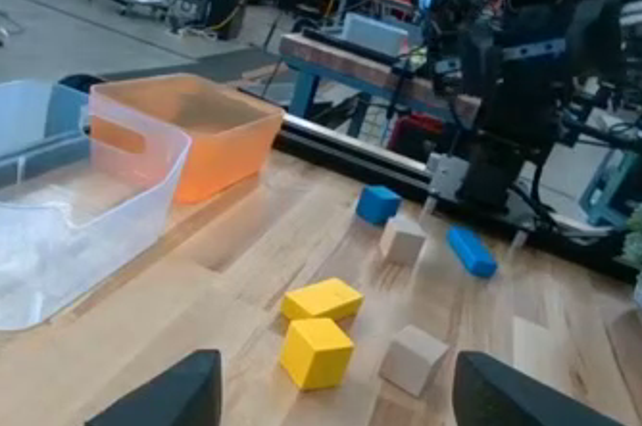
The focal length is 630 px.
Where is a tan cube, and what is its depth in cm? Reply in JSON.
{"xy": [418, 352], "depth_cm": 38.7}
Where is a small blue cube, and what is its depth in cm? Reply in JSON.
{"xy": [379, 200], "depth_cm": 62.8}
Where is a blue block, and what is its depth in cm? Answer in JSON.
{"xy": [473, 256], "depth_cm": 60.1}
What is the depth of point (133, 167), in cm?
52.1
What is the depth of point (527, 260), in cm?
67.2
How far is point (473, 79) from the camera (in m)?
0.59
